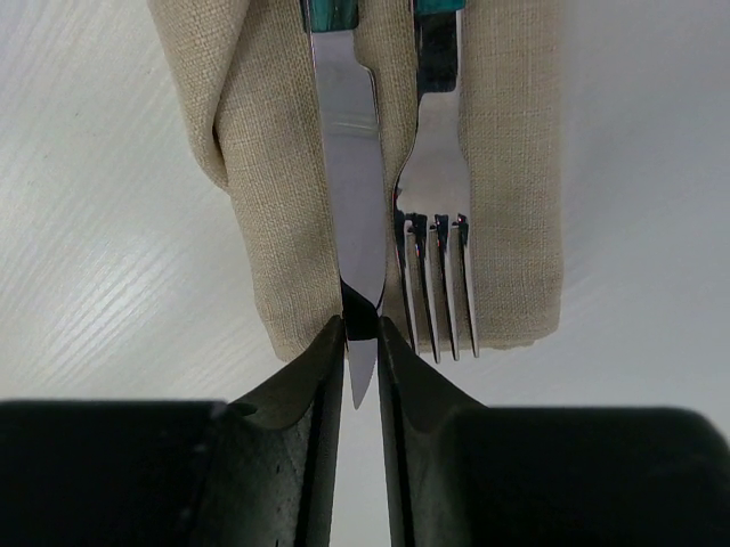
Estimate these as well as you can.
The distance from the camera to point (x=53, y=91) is 5 inches.
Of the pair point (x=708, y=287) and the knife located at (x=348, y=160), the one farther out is point (x=708, y=287).
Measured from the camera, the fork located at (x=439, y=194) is 5 inches away.
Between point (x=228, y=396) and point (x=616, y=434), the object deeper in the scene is point (x=228, y=396).
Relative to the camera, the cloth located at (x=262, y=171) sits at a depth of 5 inches.
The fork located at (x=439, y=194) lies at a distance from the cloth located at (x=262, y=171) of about 2 inches.
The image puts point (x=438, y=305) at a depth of 6 inches.
